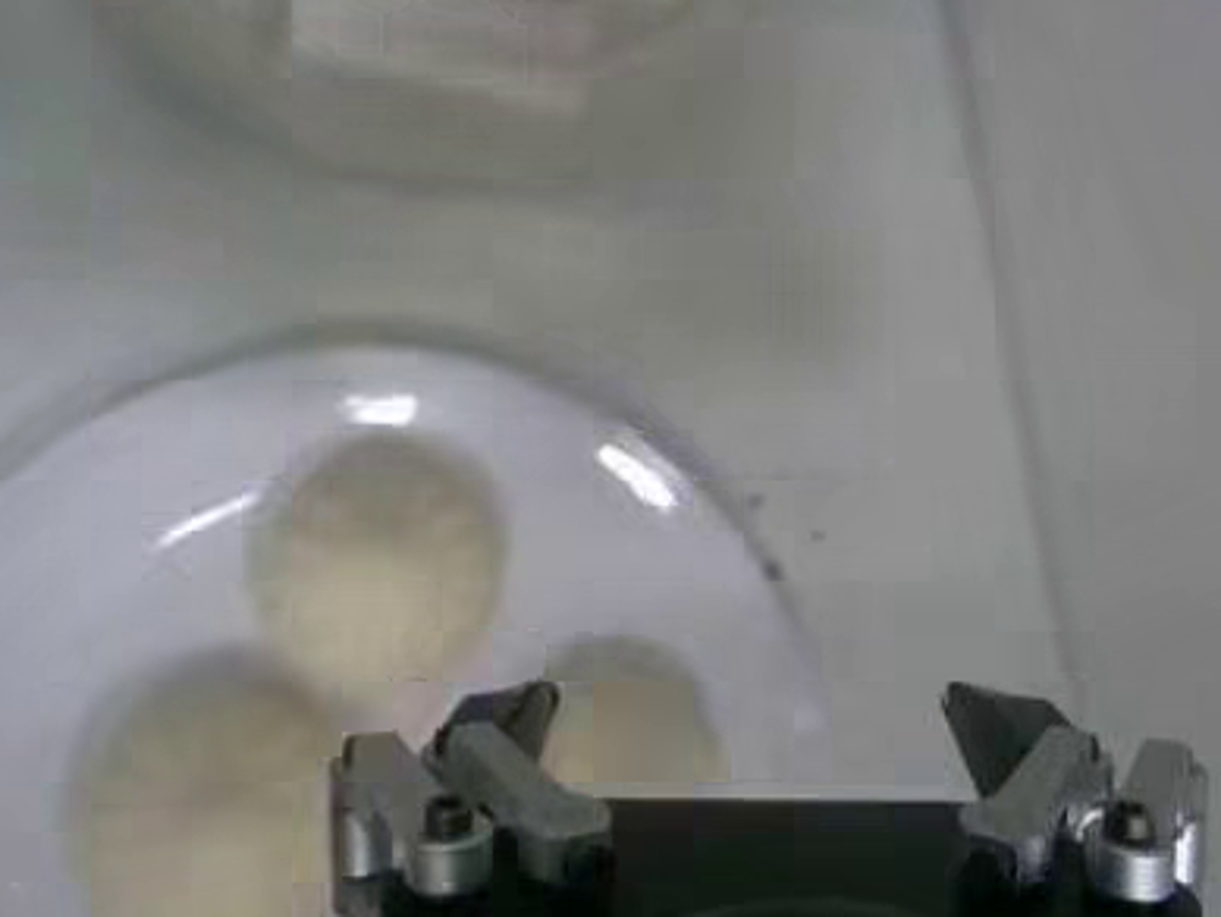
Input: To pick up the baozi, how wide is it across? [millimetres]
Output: 92
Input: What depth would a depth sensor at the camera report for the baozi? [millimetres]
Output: 353
